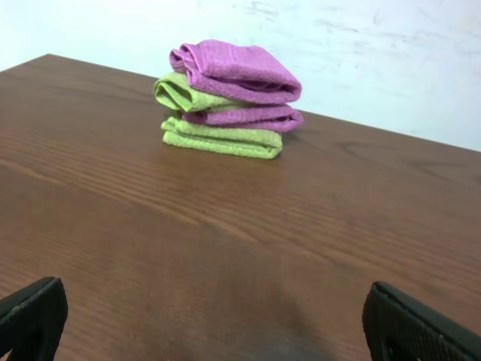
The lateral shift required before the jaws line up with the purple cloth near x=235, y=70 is 3cm to the right.
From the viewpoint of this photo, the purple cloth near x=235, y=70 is 39cm away.
